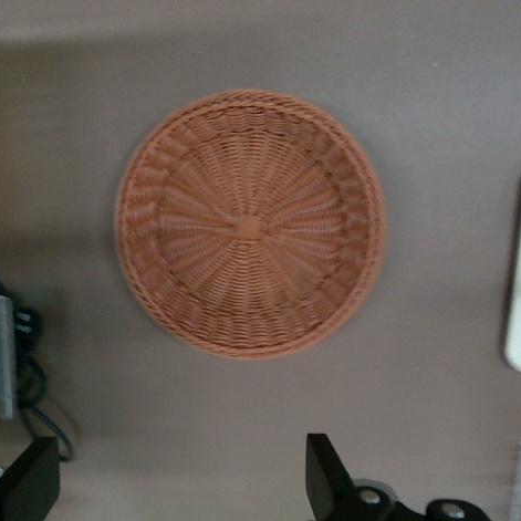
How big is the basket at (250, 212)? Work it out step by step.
Real span ~ 29.1 cm
Edges: (115, 223), (384, 223)
Span in the image = 384 - 115 = 269 px
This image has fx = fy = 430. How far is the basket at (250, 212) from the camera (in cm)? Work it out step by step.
Depth = focal length * real span / span in the image = 430 * 29.1 / 269 = 46.5 cm
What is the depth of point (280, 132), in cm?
46.9
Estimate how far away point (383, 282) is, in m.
0.526
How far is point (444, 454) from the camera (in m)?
0.576
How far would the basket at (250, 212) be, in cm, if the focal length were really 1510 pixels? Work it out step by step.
Depth = focal length * real span / span in the image = 1510 * 29.1 / 269 = 163.3 cm
